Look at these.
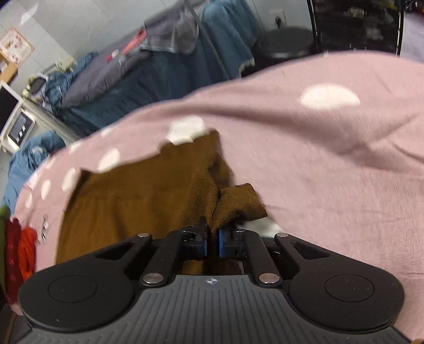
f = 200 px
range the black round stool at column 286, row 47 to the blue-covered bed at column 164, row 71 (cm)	51.4
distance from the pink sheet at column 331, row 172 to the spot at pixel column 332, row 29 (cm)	69.9
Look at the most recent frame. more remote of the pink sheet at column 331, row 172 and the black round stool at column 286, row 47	black round stool
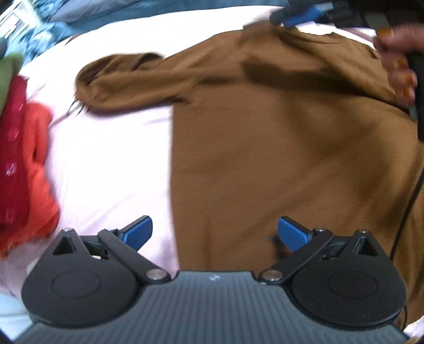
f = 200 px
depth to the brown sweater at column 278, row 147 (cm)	20.6
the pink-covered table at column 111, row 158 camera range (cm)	22.6
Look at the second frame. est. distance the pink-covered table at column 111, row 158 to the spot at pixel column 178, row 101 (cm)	11.5
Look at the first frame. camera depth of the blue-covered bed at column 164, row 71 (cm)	68.9
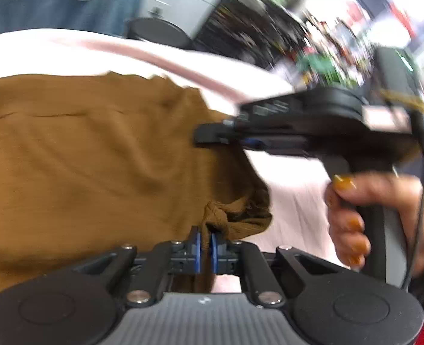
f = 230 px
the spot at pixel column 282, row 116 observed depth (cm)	9.3
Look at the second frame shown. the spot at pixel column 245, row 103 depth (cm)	23.0
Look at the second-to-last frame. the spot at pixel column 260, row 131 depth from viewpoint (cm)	21.6
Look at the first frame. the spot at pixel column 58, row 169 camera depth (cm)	54.9
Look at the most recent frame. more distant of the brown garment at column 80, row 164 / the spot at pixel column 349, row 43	spot at pixel column 349, row 43
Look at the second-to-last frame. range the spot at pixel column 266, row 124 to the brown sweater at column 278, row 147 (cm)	3.3
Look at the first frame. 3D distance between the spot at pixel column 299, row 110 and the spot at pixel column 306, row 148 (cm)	4.1
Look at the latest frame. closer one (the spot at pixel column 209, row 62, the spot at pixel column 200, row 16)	spot at pixel column 209, row 62
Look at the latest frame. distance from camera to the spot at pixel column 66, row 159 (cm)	15.2
